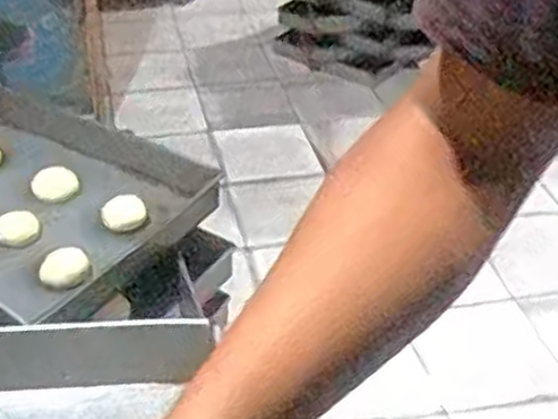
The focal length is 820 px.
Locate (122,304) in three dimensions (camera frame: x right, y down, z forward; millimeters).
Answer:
(-183, 110, 948)

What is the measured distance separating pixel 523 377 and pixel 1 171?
1189mm

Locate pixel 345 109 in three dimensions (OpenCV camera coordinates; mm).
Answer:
(210, -321, 2633)

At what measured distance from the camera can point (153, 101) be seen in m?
2.48

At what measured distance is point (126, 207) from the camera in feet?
3.41

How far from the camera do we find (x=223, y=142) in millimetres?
2429

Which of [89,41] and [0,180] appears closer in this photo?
[0,180]

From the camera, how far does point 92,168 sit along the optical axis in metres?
1.15

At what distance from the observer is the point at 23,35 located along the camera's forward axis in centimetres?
203.9

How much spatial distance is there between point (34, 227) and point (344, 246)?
2.365 feet

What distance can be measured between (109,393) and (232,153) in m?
1.79

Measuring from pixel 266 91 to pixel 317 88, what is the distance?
16.2 cm

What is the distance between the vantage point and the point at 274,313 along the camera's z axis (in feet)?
1.27

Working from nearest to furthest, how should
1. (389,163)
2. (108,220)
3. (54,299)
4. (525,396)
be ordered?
(389,163) → (54,299) → (108,220) → (525,396)

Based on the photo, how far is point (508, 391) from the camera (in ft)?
5.81

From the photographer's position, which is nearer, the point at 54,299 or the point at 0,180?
the point at 54,299

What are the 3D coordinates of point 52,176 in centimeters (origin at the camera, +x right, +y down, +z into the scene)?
(-30.9, -4.6, 109.5)

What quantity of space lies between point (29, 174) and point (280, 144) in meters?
1.36

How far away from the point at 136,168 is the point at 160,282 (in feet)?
0.84

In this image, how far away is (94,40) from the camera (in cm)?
238.0

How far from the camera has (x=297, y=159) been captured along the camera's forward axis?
239.6 cm

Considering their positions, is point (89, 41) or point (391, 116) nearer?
point (391, 116)

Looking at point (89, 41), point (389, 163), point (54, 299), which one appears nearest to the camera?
point (389, 163)
